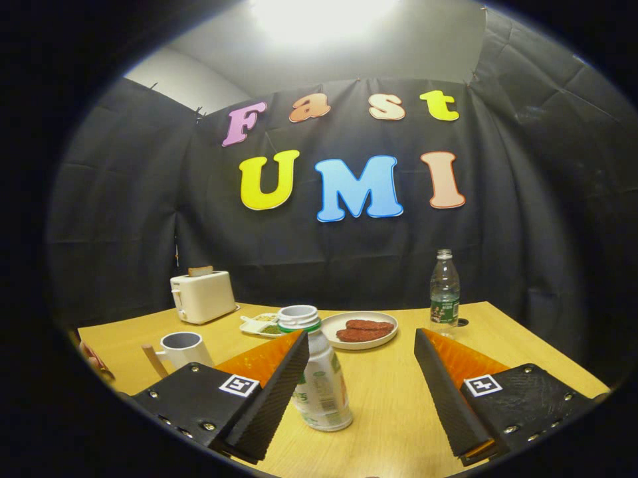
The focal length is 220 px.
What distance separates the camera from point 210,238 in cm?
118.6

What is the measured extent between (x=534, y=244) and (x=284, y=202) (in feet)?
3.69

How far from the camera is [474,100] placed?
0.72 meters

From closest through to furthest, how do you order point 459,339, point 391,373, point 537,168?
1. point 391,373
2. point 459,339
3. point 537,168

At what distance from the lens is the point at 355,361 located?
35.8 centimetres

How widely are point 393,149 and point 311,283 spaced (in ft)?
2.60

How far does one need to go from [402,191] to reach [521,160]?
0.60m

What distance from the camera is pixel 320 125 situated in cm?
99.0

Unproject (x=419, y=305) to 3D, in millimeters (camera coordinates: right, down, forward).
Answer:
(422, 329, 824)

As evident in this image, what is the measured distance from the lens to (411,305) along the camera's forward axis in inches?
32.81

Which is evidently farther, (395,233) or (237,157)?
(237,157)

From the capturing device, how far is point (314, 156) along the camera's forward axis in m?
0.98

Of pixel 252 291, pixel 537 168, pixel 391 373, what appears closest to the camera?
pixel 391 373

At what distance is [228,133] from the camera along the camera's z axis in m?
1.26

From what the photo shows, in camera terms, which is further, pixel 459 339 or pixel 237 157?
pixel 237 157

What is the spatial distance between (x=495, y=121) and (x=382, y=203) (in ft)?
2.67

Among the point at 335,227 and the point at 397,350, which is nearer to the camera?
the point at 397,350

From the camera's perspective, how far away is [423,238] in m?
0.83

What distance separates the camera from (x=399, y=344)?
1.317 feet

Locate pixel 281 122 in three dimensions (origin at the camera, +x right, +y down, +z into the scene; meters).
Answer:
(-0.258, -0.771, 1.095)

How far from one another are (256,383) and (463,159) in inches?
43.40

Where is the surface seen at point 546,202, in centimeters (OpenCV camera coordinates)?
(85.7, -18.4, 48.1)

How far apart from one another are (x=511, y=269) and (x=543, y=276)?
158 mm
